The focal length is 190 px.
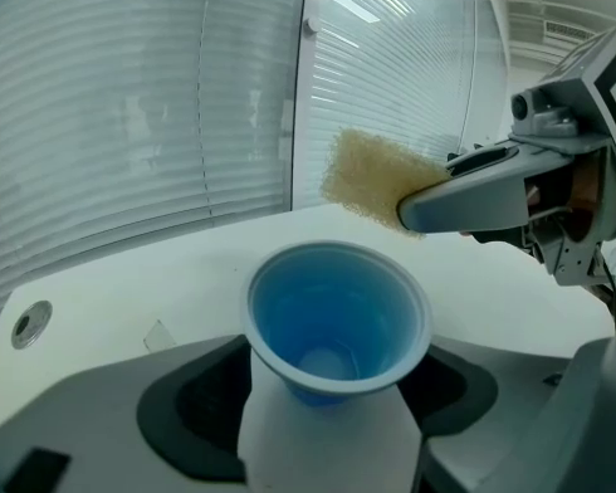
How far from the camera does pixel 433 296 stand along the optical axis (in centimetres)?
17.1

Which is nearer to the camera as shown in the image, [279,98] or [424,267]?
[424,267]

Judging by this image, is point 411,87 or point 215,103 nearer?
point 215,103

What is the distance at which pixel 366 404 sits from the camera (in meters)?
0.094

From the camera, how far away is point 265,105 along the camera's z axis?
0.847 ft

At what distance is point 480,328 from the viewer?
0.435 feet

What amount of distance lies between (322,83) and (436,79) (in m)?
0.540

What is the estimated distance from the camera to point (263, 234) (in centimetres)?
25.2

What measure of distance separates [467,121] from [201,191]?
1256mm

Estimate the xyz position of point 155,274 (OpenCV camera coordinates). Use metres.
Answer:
(-0.158, 0.030, 0.167)

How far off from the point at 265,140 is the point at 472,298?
371 millimetres

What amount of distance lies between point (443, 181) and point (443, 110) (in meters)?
0.817

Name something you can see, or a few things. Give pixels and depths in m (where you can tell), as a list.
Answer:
- loofah [370, 180]: 0.107 m
- empty blue cup [338, 322]

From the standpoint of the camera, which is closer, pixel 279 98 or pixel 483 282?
pixel 483 282

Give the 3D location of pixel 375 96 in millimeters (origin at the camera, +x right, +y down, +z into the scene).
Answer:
(153, -352, 352)

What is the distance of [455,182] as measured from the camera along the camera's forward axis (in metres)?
0.083

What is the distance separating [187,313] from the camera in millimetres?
138

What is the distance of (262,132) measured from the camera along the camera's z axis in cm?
28.0
